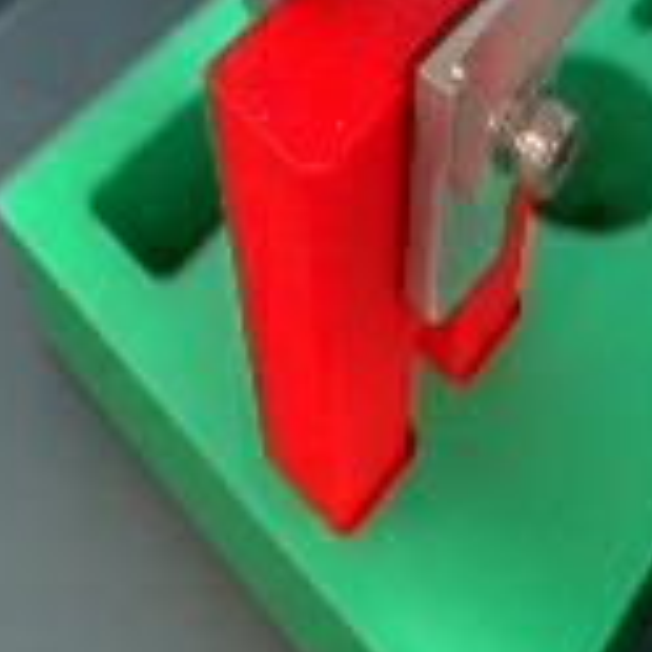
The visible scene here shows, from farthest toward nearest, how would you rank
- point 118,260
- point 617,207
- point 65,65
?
1. point 65,65
2. point 617,207
3. point 118,260

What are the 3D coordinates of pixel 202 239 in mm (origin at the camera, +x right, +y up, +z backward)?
(-40, 21, -270)

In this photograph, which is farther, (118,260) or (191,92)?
(191,92)

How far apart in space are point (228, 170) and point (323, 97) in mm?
19

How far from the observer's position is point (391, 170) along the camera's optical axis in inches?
4.81

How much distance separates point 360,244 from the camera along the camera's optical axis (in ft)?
0.415

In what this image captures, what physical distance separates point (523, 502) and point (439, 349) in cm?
3.2

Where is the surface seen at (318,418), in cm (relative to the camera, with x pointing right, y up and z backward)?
(-0.1, -1.3, -15.1)

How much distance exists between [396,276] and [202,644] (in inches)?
4.48

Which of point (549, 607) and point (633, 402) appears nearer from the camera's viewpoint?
point (549, 607)

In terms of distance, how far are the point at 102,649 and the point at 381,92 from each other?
0.151 m

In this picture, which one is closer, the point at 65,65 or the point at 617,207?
the point at 617,207

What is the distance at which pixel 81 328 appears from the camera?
21.8 cm

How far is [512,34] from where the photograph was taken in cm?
10.7

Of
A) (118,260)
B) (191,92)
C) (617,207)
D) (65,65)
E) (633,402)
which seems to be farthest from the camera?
(65,65)

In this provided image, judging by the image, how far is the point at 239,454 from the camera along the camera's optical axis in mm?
186

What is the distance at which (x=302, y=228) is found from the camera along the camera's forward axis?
0.119 m

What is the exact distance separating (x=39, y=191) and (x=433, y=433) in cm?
11.9

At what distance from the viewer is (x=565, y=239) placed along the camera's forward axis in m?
0.209

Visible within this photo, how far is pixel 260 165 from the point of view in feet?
0.391

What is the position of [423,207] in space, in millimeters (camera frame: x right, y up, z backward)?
(15, 13, -125)

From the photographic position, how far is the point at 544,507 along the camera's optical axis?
17.6 cm
